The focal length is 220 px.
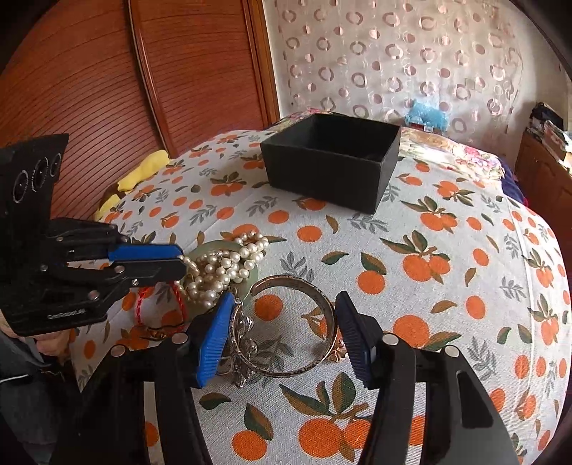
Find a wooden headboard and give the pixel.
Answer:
(89, 89)

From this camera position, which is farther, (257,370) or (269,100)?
(269,100)

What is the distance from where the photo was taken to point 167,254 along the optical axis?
5.73 inches

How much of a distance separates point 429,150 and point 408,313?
3.752 feet

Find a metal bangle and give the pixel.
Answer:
(296, 322)

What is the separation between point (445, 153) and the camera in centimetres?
87.0

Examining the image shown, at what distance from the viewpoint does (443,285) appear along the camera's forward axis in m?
0.137

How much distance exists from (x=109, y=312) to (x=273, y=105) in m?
2.421

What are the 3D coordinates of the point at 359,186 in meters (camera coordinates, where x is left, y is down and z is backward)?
(-0.066, -0.049, -0.185)

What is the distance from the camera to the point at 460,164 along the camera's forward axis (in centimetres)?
78.9

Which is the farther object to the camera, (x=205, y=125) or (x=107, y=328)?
(x=205, y=125)

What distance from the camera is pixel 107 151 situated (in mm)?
589

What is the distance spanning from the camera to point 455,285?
5.28 inches

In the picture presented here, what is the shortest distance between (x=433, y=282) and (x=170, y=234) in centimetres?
26.2

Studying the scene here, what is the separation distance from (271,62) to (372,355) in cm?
249.7

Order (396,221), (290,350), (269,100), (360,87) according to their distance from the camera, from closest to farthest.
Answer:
(290,350), (396,221), (269,100), (360,87)

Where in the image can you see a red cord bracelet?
(177, 297)

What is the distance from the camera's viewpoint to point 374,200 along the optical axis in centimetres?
18.6

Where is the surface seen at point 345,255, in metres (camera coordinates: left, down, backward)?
(-0.049, 0.012, -0.173)

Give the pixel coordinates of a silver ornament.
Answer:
(243, 329)

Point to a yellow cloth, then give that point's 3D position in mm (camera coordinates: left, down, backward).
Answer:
[143,172], at (439, -214, -556)

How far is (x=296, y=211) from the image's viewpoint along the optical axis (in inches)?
8.60
